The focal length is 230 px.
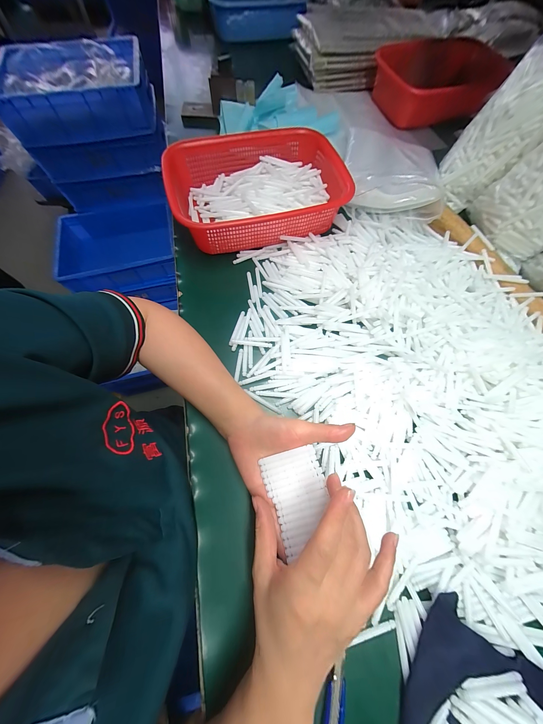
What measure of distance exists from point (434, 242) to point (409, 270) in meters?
0.105

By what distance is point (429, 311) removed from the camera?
0.348 meters

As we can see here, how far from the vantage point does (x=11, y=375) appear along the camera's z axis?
0.148 meters

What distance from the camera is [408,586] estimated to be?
0.791 ft

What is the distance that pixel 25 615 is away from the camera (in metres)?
0.129

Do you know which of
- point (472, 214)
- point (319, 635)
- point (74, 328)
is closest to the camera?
point (319, 635)

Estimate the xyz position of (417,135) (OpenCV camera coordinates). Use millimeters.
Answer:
(348, -540, 556)

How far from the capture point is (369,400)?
30.3 centimetres

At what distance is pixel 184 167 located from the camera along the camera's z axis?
40.0 centimetres

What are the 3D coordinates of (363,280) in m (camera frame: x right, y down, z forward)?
(0.142, -0.126, 0.362)

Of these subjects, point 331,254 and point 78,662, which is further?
point 331,254

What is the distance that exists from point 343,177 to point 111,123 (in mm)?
771

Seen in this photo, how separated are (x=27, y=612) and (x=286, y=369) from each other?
27.9cm

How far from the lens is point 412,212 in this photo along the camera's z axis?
415 mm

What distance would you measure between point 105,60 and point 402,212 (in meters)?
0.950

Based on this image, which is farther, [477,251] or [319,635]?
[477,251]

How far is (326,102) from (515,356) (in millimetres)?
743

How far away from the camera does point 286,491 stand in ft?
0.753

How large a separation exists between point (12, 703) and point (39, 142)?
3.832 feet

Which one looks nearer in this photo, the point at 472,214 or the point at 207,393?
the point at 207,393

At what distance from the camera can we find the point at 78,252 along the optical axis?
0.958 m

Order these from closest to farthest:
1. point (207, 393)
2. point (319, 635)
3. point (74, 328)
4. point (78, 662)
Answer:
1. point (78, 662)
2. point (319, 635)
3. point (74, 328)
4. point (207, 393)

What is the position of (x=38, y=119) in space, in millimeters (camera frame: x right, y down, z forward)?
(-662, -689, 662)
